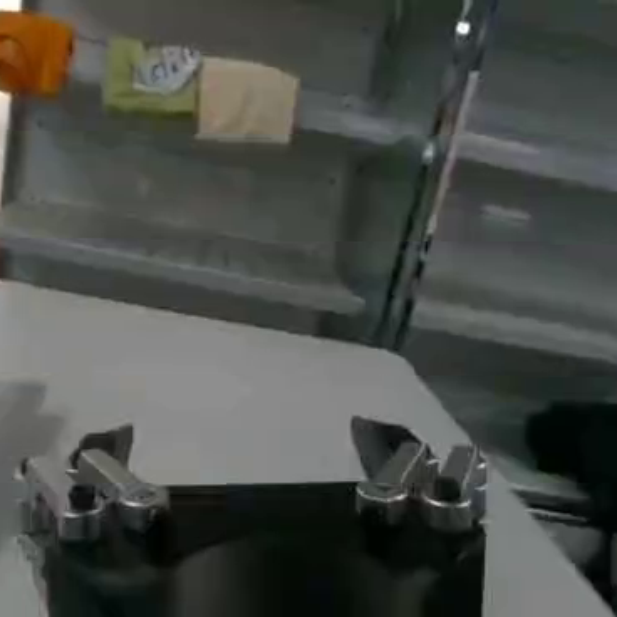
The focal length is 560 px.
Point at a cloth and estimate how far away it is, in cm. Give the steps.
Pixel: (247, 91)
Edge pixels: (200, 97), (293, 105)
Apparent size = sqrt((293 - 200)^2 + (105 - 97)^2) = 93 px
Physical size: about 18.3 cm
Distance = focal length * physical size / apparent size = 560 * 18.3 / 93 = 110.2 cm
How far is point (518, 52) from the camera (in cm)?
138.4
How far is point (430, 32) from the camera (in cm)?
132.8
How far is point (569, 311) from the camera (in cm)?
154.2
